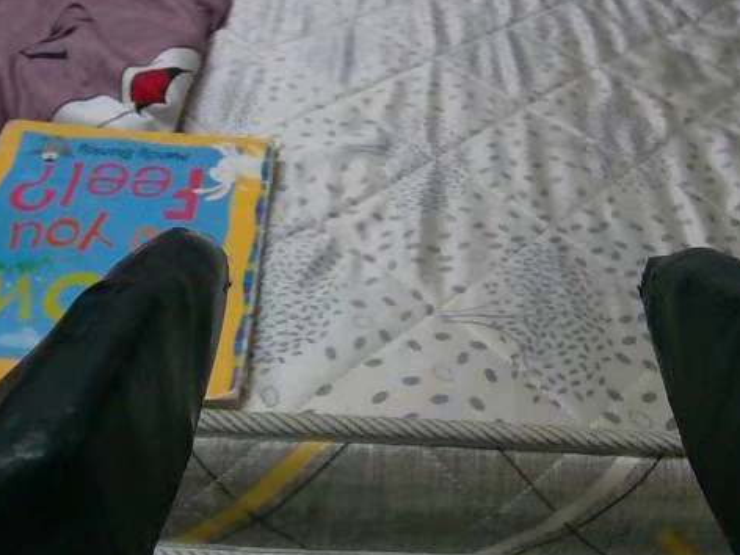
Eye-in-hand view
Work out which of pixel [300, 24] and pixel [251, 331] is closer to the camera.
[1] pixel [300, 24]
[2] pixel [251, 331]
[2]
Pixel [130, 536] vs pixel [464, 281]: is the first one nearer the camera?
[1] No
[2] Yes
[2]
Given 50 inches, is pixel [334, 25] nearer the camera than that?
[1] Yes
[2] No
[1]
